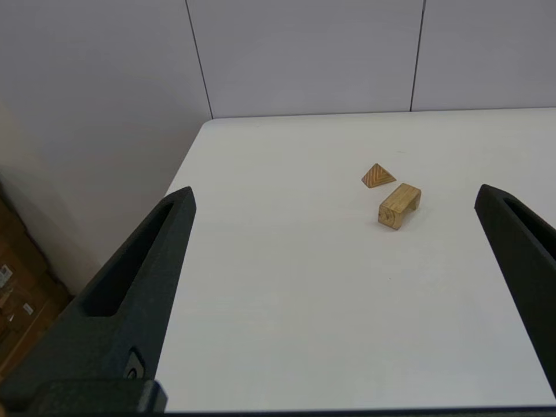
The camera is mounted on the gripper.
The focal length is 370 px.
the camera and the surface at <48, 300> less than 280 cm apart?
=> yes
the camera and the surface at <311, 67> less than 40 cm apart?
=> no
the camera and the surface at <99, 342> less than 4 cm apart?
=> no
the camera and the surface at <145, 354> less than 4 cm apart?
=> no
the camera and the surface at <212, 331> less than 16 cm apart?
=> no
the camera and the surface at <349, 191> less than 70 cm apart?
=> yes
